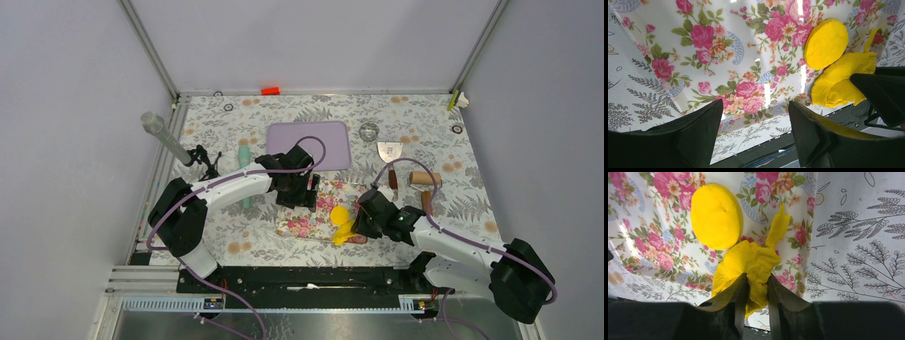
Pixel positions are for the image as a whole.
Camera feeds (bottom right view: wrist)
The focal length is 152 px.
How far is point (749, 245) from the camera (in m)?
0.148
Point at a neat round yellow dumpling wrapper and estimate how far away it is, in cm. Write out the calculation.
Pixel: (715, 215)
Edges: (716, 184), (716, 249)
Size in pixels = 249 - 184 = 65 px
Real size ≈ 6.6 cm
Distance = focal length * real size / size in pixels = 152 * 6.6 / 65 = 15.4 cm
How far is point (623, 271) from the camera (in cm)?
30.0
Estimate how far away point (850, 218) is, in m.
0.119
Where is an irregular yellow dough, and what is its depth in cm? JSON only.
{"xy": [751, 257], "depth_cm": 14.2}
